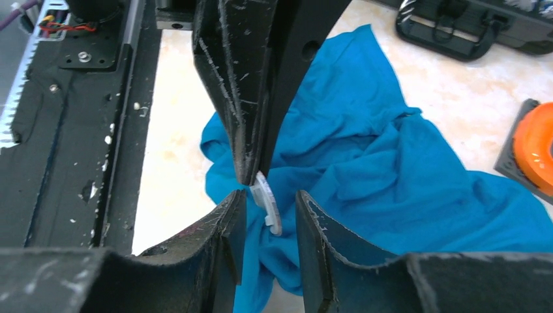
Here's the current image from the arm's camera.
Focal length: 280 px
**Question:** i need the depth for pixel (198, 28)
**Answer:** 134 mm.

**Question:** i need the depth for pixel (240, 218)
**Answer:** 116 mm.

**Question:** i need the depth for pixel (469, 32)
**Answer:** 412 mm.

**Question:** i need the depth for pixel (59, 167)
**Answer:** 313 mm.

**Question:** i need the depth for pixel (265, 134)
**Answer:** 139 mm.

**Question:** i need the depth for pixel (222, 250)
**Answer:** 83 mm.

